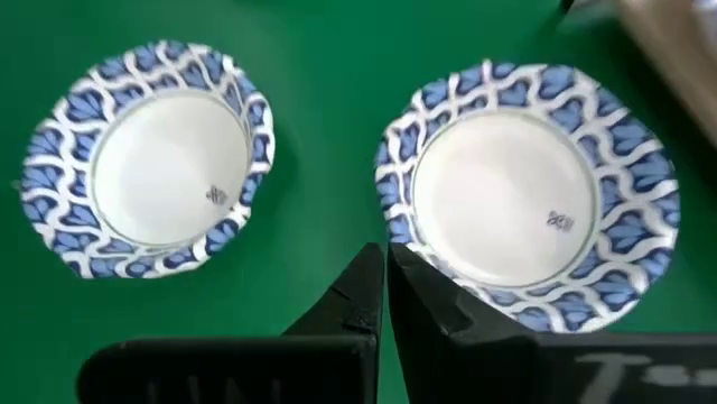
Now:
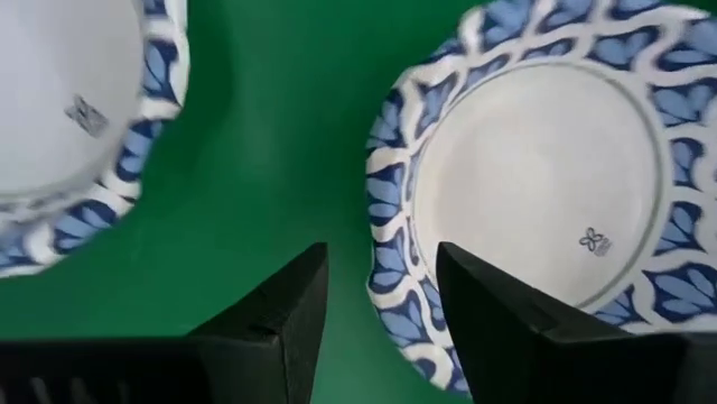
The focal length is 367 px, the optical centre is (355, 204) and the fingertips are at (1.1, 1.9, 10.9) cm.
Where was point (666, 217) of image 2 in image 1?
[600, 190]
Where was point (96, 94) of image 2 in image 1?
[221, 181]
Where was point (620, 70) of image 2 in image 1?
[523, 106]
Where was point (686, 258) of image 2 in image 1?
[620, 211]
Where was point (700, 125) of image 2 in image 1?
[587, 124]
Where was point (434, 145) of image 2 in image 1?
[421, 173]
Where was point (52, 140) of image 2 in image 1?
[197, 211]
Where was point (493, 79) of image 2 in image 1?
[448, 129]
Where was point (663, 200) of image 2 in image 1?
[595, 180]
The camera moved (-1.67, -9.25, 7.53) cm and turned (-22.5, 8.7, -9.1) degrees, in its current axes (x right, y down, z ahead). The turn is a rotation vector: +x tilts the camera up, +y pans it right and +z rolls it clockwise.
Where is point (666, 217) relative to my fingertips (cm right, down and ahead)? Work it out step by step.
In image 1: (600, 190)
Lens distortion: small
Corrected for the turn = (600, 190) rotated by (22.5, -8.7, 9.1) degrees = (551, 80)
Disparity in y = 80 - 217 = -137 px
Pixels from centre = 80 - 204 = -124 px
Depth = (focal length × move down - pixels from centre × move ahead) / disparity = (367 × (-9.25) - (-124) × 7.53) / (-137) = (-3394.75 - (-933.72)) / (-137) = -2461.03 / (-137) = 18.0 cm
Right of the camera ≈ 15.5 cm
Down from the camera ≈ 0.6 cm
Offset = (right, down, depth) - fingertips = (15.5, 0.6, 18.0) - (1.1, 1.9, 10.9) = (14.4, -1.3, 7.1) cm
Between the fingers? no
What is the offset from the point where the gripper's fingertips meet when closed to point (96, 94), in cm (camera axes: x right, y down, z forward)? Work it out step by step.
In image 1: (221, 181)
Lens distortion: small
Corrected for the turn = (221, 181) rotated by (22.5, -8.7, 9.1) degrees = (150, -16)
Disparity in y = -16 - 94 = -110 px
Pixels from centre = -16 - 204 = -220 px
Depth = (focal length × move down - pixels from centre × move ahead) / disparity = (367 × (-9.25) - (-220) × 7.53) / (-110) = (-3394.75 - (-1656.6)) / (-110) = -1738.15 / (-110) = 15.8 cm
Right of the camera = (x - centre x) × depth / focal length = (96 - 355) × 15.8 / 367 = -11.2 cm
Down from the camera = (y - centre y) × depth / focal length = (94 - 204) × 15.8 / 367 = -4.7 cm
Offset = (right, down, depth) - fingertips = (-11.2, -4.7, 15.8) - (1.1, 1.9, 10.9) = (-12.3, -6.6, 4.9) cm
Between the fingers? no
